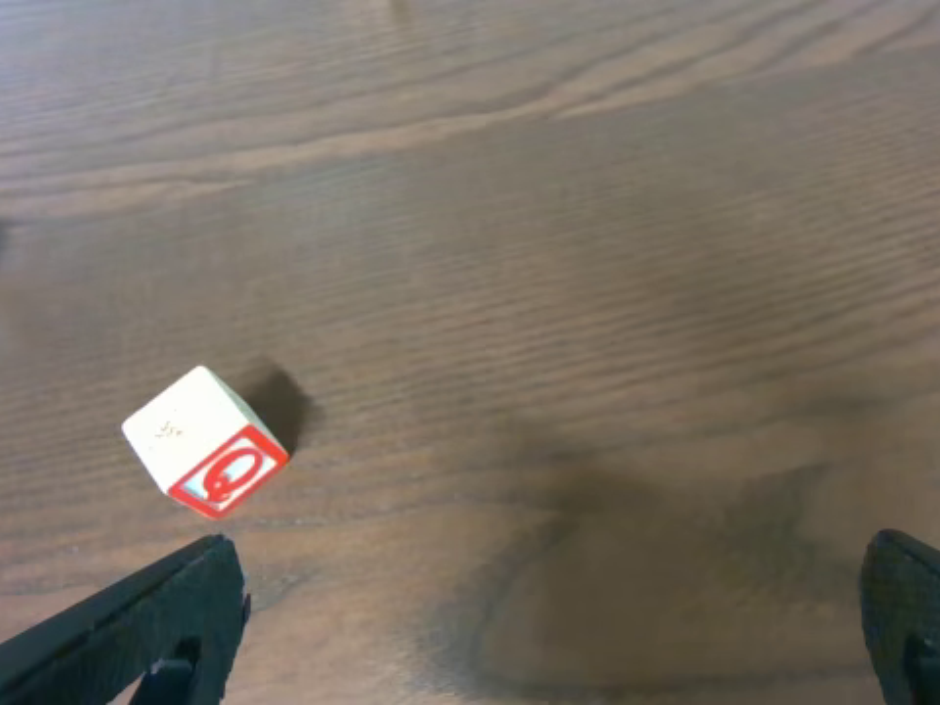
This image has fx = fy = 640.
With respect to the fingers, the block at 210,453 is located on the left.
The approach depth from the fingertips to the block at 210,453 is about 8.5cm.
